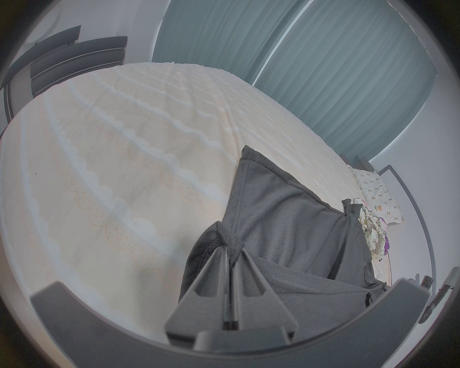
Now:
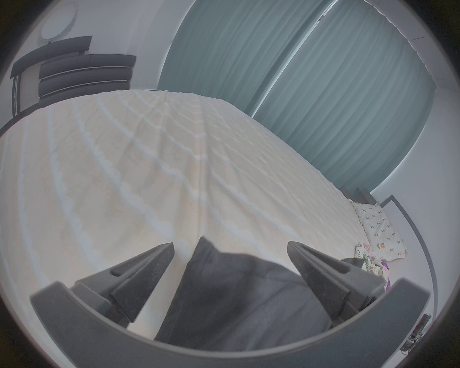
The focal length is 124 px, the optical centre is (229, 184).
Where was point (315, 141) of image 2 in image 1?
[315, 108]
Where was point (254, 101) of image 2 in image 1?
[253, 70]
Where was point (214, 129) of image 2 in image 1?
[226, 92]
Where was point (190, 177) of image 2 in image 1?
[221, 119]
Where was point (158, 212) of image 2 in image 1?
[207, 136]
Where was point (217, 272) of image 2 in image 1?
[258, 168]
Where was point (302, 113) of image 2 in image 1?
[302, 81]
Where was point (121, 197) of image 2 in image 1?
[176, 127]
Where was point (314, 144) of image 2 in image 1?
[314, 111]
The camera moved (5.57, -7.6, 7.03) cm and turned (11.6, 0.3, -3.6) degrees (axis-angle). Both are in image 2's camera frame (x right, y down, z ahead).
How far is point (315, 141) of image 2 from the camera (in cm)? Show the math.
Same point in image 1: (315, 108)
Lens distortion: too large to triangulate
Estimated depth ≈ 113.9 cm
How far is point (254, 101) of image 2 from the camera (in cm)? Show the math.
Same point in image 1: (253, 70)
Lens distortion: too large to triangulate
Estimated depth ≈ 118.4 cm
